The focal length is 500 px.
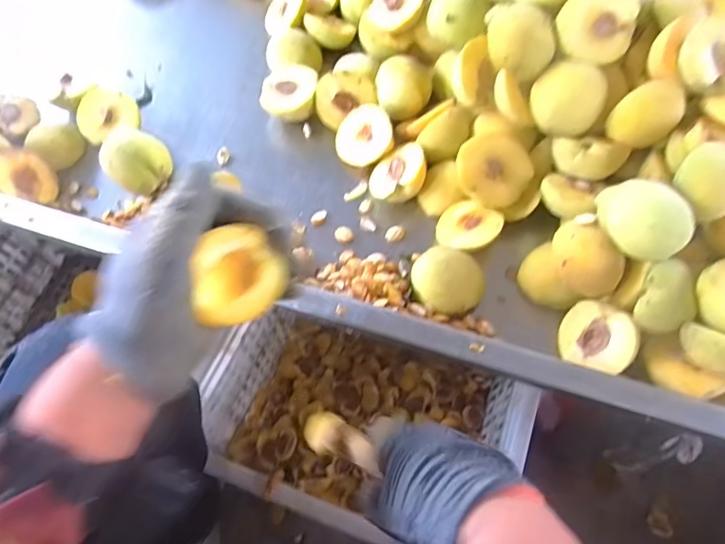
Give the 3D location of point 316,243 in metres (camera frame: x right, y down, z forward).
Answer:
(-0.043, -0.026, 0.474)

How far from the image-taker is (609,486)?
75.4cm

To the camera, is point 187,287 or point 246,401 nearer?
point 187,287

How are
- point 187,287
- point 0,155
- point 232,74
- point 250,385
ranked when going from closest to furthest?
point 187,287, point 0,155, point 232,74, point 250,385

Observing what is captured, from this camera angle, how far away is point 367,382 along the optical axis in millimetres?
703

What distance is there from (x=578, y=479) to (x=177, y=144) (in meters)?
0.706

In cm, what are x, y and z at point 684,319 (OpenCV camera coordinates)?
(23.7, 3.5, 37.2)

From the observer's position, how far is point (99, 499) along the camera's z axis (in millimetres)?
262

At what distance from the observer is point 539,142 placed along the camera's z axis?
0.471 m

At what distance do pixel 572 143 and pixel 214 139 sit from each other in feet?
1.155

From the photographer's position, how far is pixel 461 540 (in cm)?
27.8

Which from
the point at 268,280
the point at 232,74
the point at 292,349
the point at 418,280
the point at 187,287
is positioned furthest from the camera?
the point at 292,349

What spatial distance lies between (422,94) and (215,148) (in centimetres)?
22.0

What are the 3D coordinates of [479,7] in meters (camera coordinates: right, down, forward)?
(0.108, -0.244, 0.469)

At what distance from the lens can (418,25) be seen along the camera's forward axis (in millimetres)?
526

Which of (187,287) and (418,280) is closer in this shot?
(187,287)

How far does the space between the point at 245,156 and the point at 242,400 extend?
334mm

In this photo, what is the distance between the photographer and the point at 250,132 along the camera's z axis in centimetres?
53.9

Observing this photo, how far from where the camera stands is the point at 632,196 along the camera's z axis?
370 mm

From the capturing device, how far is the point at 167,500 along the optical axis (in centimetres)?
26.9

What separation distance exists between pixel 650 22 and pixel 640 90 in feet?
0.275

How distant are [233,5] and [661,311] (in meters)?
0.593

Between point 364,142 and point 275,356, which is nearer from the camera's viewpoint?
point 364,142
